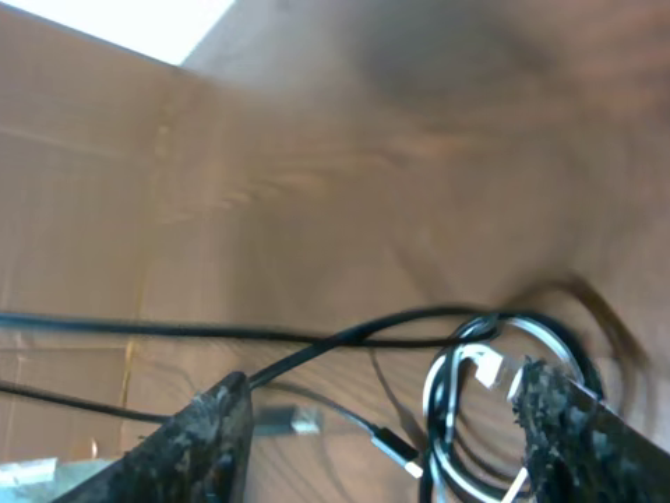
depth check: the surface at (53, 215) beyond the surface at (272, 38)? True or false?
true
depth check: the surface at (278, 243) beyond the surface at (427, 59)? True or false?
true
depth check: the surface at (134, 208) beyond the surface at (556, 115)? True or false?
true
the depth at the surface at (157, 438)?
7.3 cm
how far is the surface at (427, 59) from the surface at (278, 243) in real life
23.7 cm
